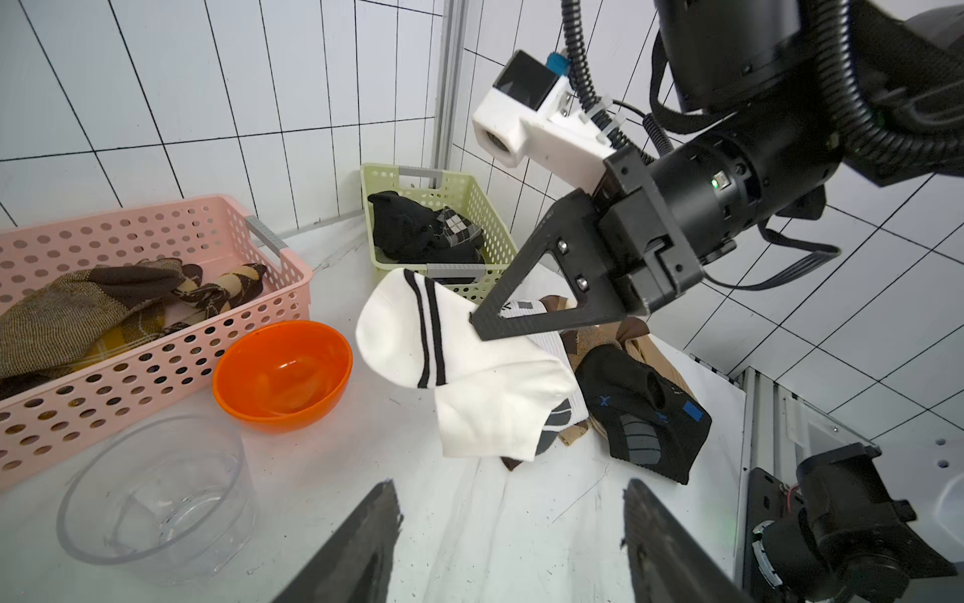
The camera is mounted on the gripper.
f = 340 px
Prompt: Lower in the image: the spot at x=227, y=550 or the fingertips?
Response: the spot at x=227, y=550

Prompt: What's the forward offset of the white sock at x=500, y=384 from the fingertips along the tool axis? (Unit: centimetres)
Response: 9.2 centimetres

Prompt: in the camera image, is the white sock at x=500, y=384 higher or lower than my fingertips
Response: higher

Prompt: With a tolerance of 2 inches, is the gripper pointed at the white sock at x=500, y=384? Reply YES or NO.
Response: YES

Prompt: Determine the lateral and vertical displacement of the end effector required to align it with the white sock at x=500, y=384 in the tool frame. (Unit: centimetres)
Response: 0.1 centimetres right / 4.0 centimetres down

